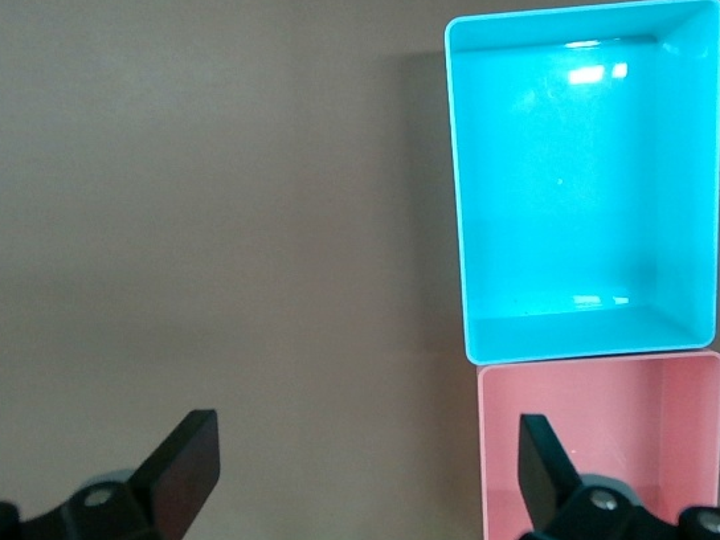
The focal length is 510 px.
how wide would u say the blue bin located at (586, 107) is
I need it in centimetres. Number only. 25.2
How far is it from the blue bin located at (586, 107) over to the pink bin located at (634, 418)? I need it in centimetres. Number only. 37.1
